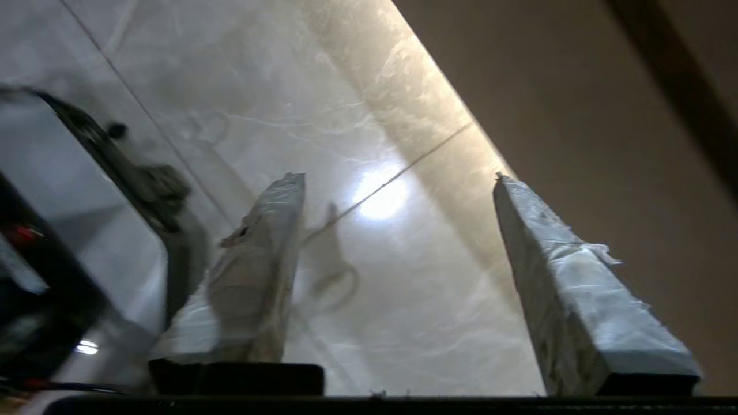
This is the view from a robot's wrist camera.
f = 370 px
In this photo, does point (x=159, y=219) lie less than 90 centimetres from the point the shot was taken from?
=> Yes
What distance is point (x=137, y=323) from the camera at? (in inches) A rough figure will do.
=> Roughly 16 inches
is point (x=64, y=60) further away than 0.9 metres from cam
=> No
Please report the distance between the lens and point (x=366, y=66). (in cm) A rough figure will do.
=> Roughly 64 centimetres
